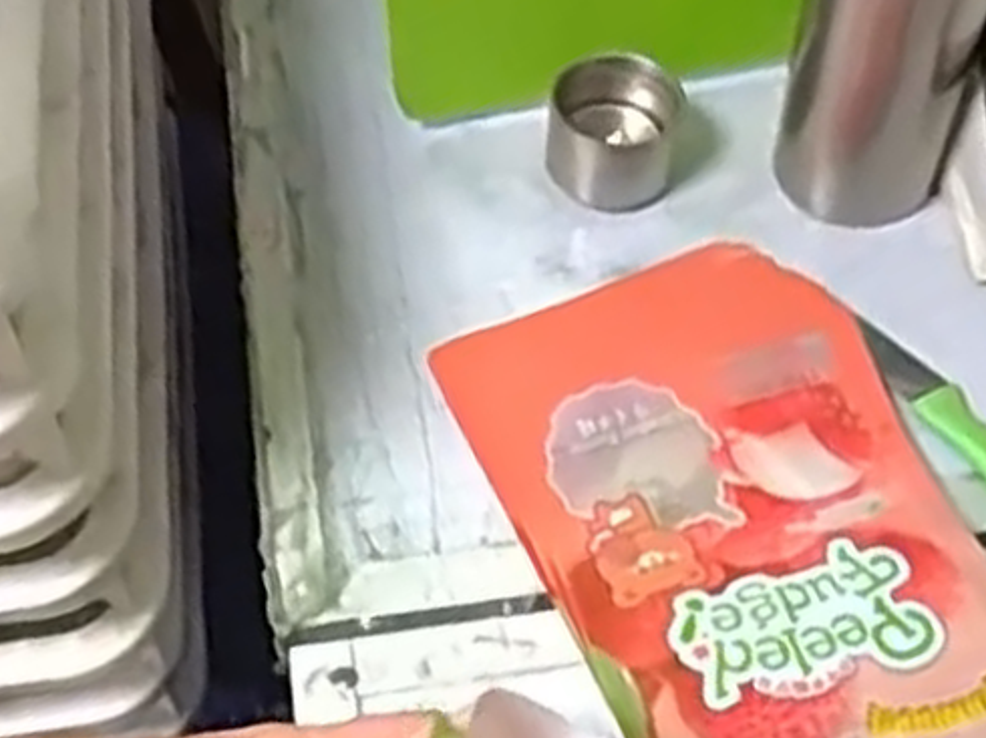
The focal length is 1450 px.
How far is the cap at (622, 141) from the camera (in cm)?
70.1
